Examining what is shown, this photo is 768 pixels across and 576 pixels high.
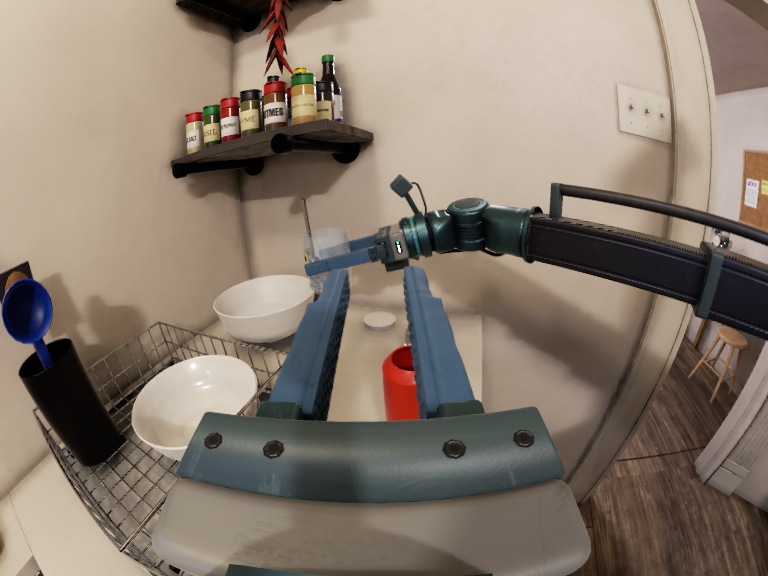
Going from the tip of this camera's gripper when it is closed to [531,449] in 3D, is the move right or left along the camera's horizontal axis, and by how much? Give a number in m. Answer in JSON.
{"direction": "right", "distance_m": 0.034}

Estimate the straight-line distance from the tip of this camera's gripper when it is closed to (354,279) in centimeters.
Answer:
61.3

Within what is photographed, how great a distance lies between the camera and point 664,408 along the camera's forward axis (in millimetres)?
1212

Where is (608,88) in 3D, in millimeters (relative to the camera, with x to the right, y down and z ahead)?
(494, -439, 422)

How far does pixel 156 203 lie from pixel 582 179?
0.939m

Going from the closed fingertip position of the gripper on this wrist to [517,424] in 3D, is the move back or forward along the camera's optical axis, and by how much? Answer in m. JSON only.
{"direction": "back", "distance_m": 0.112}

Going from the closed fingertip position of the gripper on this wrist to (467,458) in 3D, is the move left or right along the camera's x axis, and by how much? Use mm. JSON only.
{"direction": "right", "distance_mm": 20}

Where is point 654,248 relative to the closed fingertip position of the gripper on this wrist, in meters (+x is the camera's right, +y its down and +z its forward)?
(0.289, -0.038, 0.054)

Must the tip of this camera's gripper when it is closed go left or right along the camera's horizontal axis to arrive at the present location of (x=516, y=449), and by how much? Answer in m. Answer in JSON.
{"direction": "right", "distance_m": 0.031}

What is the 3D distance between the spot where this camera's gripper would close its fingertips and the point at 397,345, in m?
0.459

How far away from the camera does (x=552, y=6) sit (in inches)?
14.87

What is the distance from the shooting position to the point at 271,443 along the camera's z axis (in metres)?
0.054

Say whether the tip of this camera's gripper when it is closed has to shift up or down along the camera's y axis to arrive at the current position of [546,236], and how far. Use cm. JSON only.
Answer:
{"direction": "up", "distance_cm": 5.8}

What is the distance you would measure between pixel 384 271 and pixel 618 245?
0.552 meters

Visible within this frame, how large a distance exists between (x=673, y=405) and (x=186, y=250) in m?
2.612

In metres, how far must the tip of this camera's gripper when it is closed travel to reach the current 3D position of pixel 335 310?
0.048

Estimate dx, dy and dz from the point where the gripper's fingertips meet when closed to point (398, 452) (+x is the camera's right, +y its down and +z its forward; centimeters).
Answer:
(0.7, 3.6, -11.5)

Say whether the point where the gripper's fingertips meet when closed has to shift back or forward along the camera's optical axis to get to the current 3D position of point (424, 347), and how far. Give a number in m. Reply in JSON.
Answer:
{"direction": "back", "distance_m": 0.068}

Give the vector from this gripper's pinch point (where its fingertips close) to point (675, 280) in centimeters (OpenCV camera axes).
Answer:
(31.2, -0.4, 4.2)

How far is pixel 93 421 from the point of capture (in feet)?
0.832
